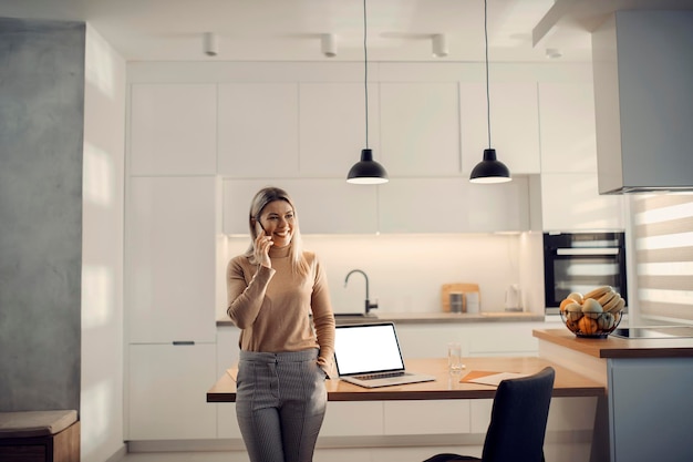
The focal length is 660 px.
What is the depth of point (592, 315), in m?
2.971
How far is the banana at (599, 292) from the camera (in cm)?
301.6
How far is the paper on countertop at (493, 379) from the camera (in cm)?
275.3
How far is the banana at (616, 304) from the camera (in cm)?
294.5
